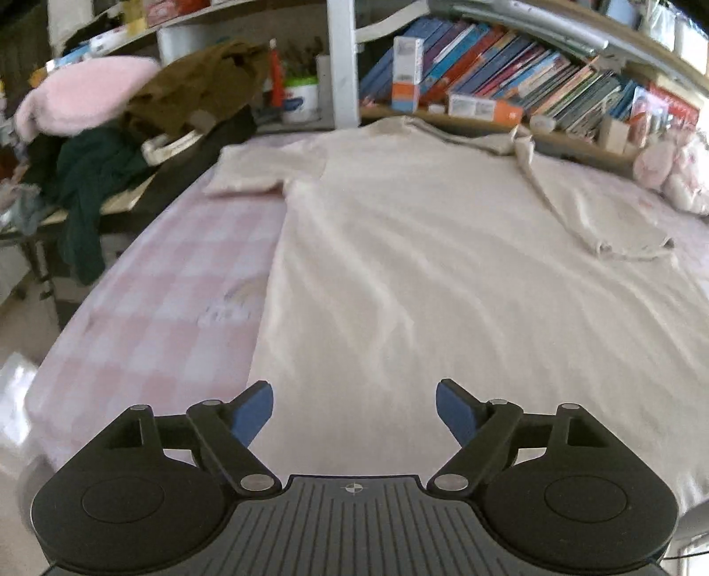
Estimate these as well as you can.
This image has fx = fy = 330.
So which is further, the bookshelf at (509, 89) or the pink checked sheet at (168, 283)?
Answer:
bookshelf
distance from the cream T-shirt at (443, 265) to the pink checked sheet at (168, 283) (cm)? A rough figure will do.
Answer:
25
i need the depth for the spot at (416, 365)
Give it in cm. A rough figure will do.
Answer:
20
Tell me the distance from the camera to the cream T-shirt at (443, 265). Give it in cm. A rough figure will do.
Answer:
27
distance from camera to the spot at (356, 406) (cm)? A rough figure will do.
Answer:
19
